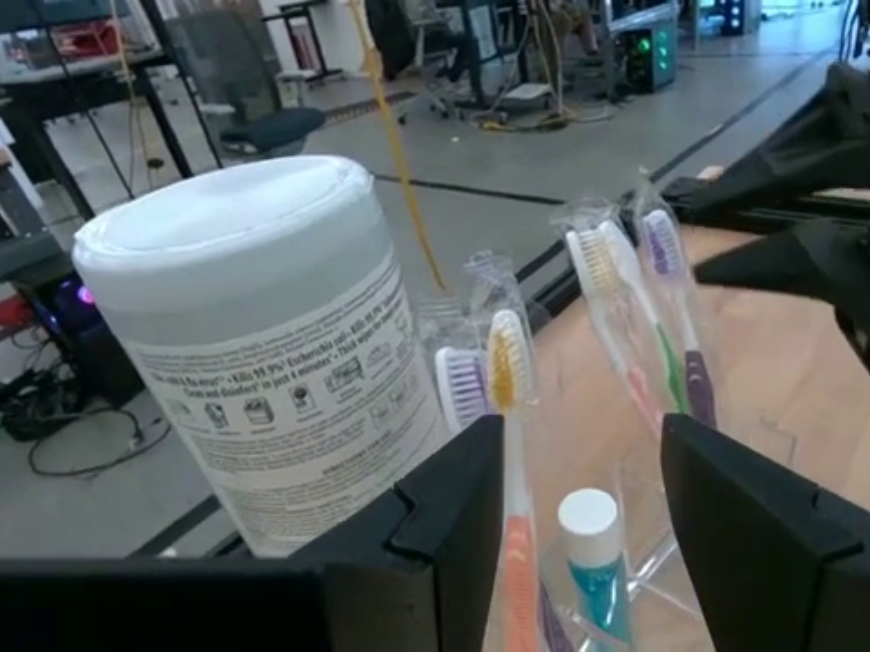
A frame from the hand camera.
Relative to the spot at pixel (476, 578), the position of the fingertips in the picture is higher.
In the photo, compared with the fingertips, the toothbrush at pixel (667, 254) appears higher.
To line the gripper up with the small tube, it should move 1 inch right and 3 inches down.
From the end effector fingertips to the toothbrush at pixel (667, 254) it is 7 inches.
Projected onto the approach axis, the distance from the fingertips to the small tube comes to 3 inches.
